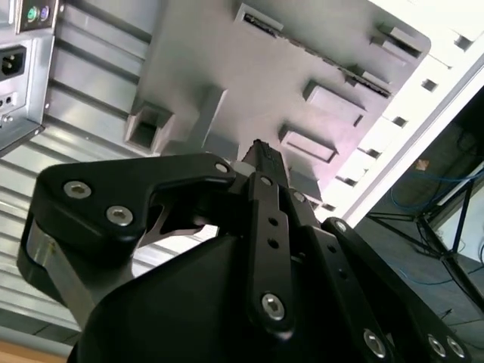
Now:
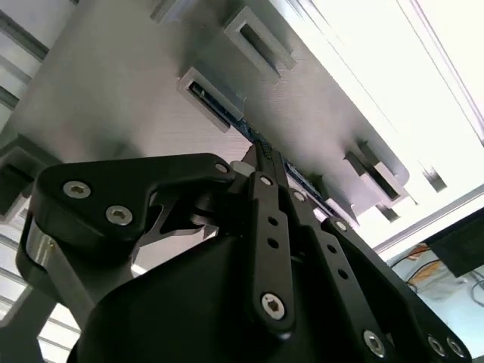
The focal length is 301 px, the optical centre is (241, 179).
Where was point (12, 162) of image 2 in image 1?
[143, 119]
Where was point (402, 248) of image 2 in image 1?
[452, 114]
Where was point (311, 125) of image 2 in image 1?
[336, 25]
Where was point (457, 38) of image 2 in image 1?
out of view
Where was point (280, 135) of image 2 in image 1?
[314, 41]
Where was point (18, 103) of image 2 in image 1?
[140, 78]
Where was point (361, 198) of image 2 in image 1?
[395, 74]
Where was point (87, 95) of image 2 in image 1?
[179, 57]
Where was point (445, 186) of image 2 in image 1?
[470, 42]
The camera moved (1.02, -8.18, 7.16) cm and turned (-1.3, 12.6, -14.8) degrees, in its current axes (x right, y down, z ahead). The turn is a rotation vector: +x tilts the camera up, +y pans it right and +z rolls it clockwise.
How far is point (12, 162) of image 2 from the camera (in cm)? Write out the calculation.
In image 1: (143, 119)
Lens distortion: small
With the camera's turn undone = (143, 119) rotated by (1.3, -12.6, 14.8) degrees = (85, 71)
Disparity in y = 71 - 162 = -91 px
Pixels from centre = 71 - 179 = -108 px
Depth = (focal length × move down - pixels from centre × move ahead) / disparity = (301 × (-8.18) - (-108) × 7.16) / (-91) = (-2462.18 - (-773.28)) / (-91) = -1688.9 / (-91) = 18.6 cm
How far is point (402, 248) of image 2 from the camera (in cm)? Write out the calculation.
In image 1: (452, 114)
Lens distortion: small
With the camera's turn undone = (452, 114) rotated by (1.3, -12.6, 14.8) degrees = (375, 157)
Disparity in y = 157 - 248 = -91 px
Pixels from centre = 157 - 179 = -22 px
Depth = (focal length × move down - pixels from centre × move ahead) / disparity = (301 × (-8.18) - (-22) × 7.16) / (-91) = (-2462.18 - (-157.52)) / (-91) = -2304.66 / (-91) = 25.3 cm
